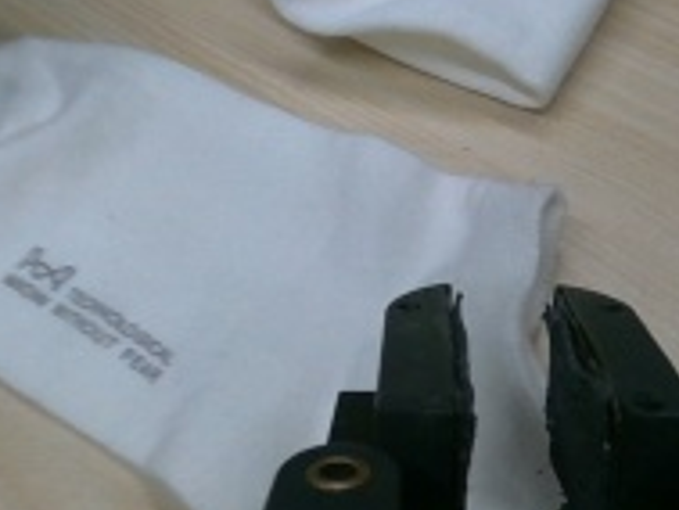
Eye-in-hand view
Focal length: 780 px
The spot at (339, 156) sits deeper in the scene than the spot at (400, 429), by 10.3 cm.
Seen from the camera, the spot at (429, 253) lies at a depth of 15.7 cm.
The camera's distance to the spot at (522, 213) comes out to 14.9 cm.
